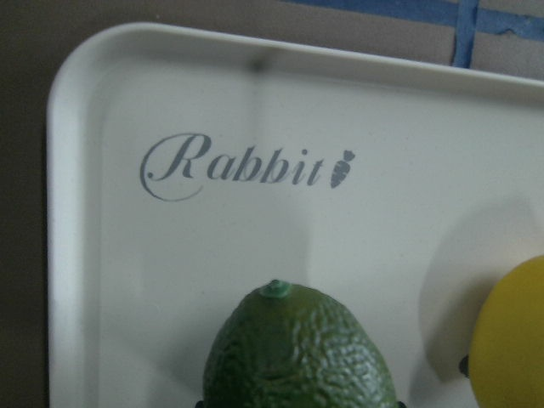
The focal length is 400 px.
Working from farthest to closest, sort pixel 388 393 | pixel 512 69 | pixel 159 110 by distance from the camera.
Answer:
pixel 512 69, pixel 159 110, pixel 388 393

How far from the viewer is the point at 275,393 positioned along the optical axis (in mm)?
110

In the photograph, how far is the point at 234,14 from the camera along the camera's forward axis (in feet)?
0.50

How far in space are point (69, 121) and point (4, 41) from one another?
3.5 centimetres

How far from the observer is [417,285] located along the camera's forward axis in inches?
7.41

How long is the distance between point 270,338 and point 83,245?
8.5 cm

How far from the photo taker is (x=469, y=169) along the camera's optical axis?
7.22 inches

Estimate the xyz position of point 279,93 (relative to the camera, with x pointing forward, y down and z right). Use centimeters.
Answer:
(15.9, -4.6, 0.3)

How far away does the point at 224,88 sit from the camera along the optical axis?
155 millimetres

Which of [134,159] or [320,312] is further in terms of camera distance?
[134,159]

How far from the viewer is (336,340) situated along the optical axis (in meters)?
0.12

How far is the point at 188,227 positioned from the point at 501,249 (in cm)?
15.2

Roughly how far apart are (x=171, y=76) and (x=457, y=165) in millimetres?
131

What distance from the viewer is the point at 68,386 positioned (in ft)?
0.52

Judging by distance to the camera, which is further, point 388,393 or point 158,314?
point 158,314

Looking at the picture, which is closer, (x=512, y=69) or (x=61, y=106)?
(x=61, y=106)

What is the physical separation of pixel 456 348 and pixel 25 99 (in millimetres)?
220

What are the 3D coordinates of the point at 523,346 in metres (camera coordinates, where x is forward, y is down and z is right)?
(0.158, 0.056, 0.101)

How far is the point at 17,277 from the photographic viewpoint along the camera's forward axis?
0.497 feet

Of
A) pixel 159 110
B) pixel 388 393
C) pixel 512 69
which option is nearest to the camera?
pixel 388 393

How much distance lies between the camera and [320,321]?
0.12 metres

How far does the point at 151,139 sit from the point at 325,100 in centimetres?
7.2

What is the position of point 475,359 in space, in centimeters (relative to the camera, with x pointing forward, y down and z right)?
(18.1, 7.0, 9.3)
